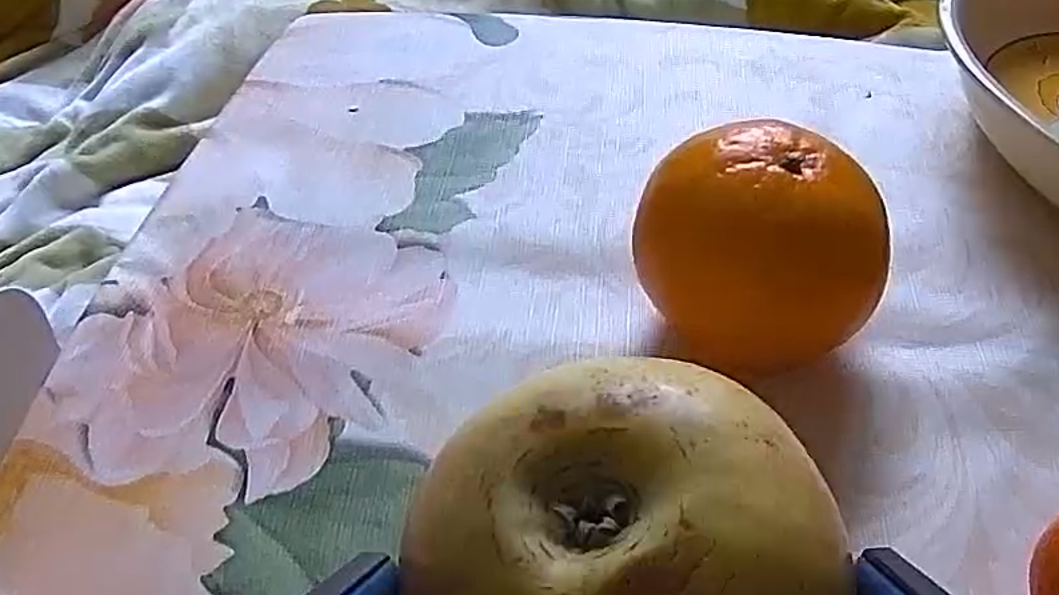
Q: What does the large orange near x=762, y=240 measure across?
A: 5.4 cm.
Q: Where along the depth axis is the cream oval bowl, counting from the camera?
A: 34.2 cm.
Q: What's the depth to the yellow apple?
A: 11.6 cm.
